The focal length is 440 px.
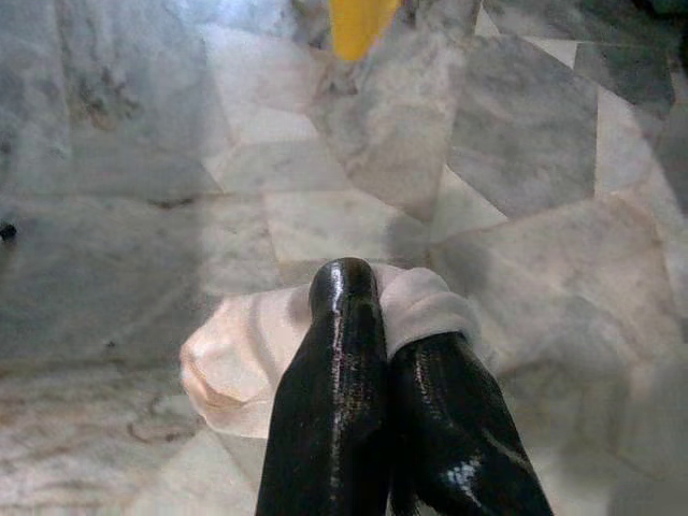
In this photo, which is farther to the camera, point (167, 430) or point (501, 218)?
point (501, 218)

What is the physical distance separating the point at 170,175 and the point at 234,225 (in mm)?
170

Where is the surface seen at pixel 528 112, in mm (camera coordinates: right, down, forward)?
(393, -318, 935)

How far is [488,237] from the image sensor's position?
81.6 cm

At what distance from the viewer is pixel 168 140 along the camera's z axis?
2.813 ft

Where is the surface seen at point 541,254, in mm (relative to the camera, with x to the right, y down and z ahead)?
(364, -9, 811)

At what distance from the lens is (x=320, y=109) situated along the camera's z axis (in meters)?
0.906

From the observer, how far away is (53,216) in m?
0.793

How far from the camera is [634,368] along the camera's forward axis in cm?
74.4

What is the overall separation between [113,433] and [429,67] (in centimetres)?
93.2

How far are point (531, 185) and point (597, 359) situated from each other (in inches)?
13.72

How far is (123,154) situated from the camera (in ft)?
2.763

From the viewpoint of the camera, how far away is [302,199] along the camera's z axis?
2.687ft

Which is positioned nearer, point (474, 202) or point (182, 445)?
point (182, 445)

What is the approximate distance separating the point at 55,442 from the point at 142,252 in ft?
1.038

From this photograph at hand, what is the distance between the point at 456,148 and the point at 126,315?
27.11 inches

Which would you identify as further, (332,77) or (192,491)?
(332,77)

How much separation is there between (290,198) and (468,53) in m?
0.559

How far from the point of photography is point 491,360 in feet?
2.364

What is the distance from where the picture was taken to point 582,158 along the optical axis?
35.30 inches

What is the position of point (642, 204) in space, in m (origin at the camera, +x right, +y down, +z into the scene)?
(0.594, -0.109, 0.866)
